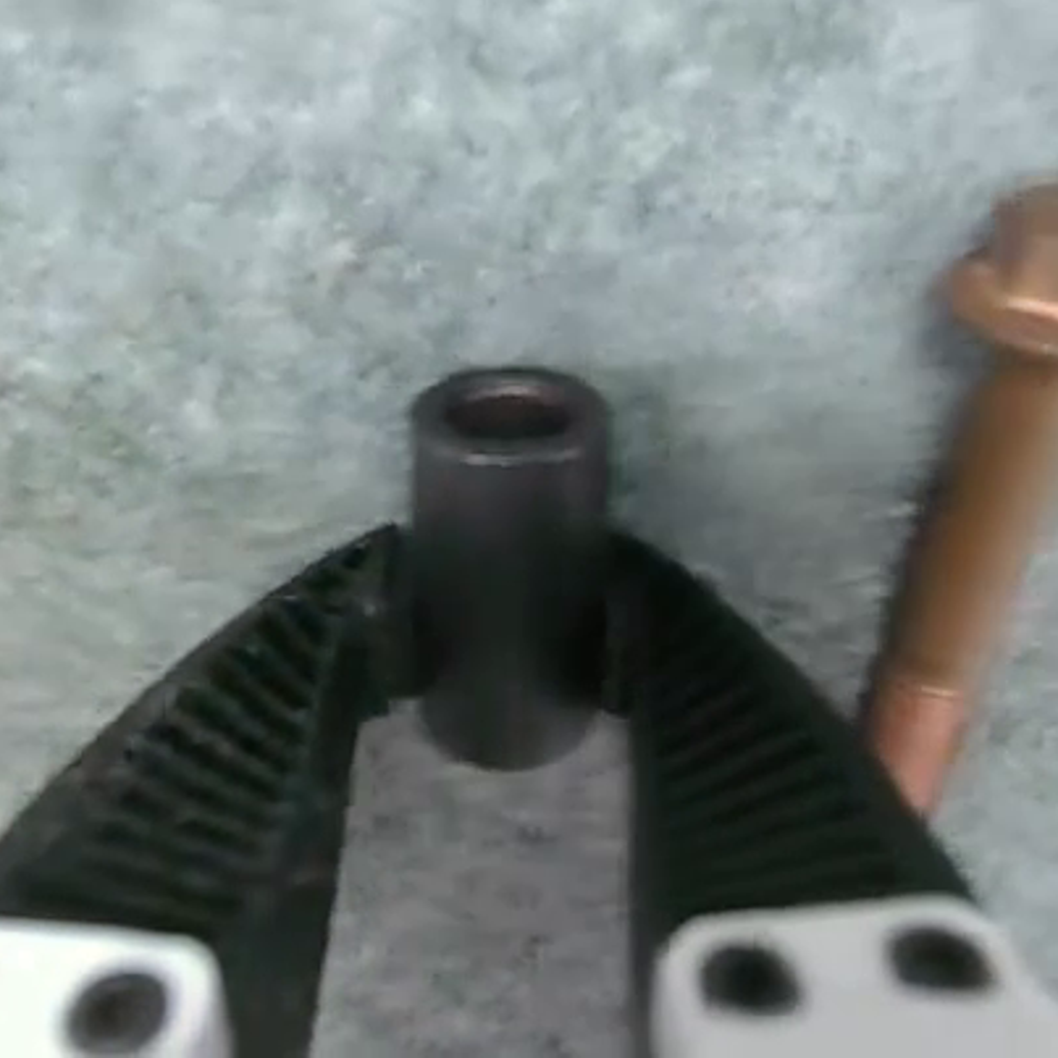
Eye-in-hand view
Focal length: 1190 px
wondering how long the short black sleeve at x=505, y=492 is
Report lengths in cm.
I'd guess 3.7cm.

Do you know how wide the short black sleeve at x=505, y=492 is in cm?
That'd be about 1.9cm.

How far apart, point to point, are the copper flanged bolt at x=1012, y=486 and the short black sleeve at x=505, y=492 in cm?
They're about 4.7cm apart.

